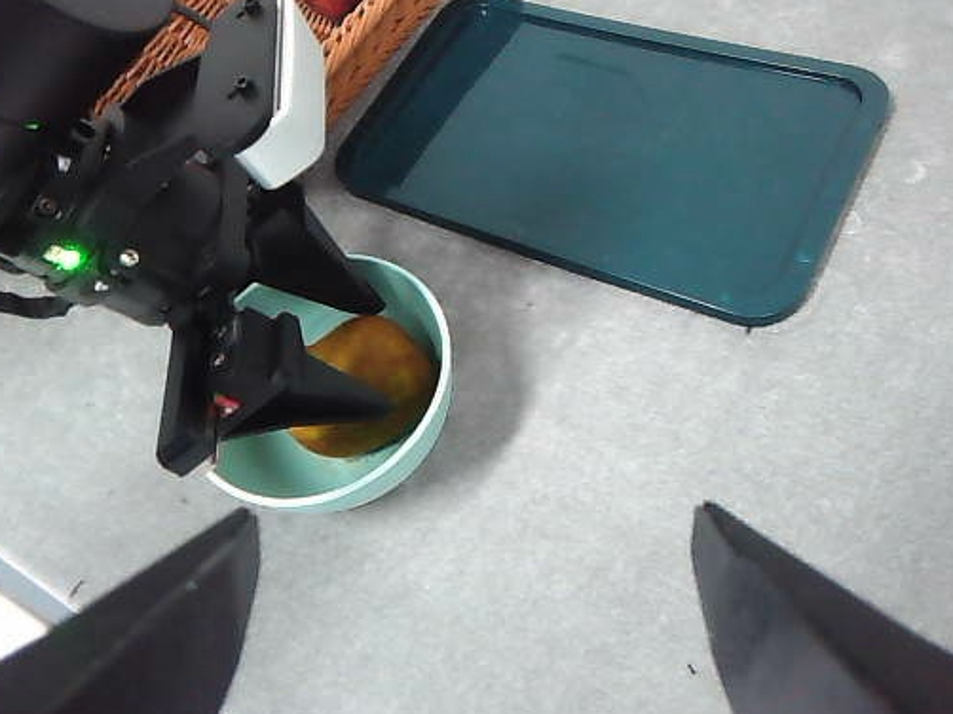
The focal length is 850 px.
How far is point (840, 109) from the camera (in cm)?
43.5
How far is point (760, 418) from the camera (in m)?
0.37
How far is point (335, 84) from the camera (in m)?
0.48
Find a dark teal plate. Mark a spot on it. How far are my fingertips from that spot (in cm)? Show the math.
Where the fingertips would meet: at (481, 533), depth: about 12.3 cm
Dark teal plate: at (610, 139), depth: about 45.8 cm
Forward = object depth - fingertip depth = 45.8 - 12.3 = 33.5 cm
Right of the fingertips: about 7.1 cm
Down from the fingertips: about -13.1 cm
Total distance = sqrt(forward^2 + right^2 + down^2) = sqrt(33.5^2 + 7.1^2 + (-13.1)^2) = 36.7 cm
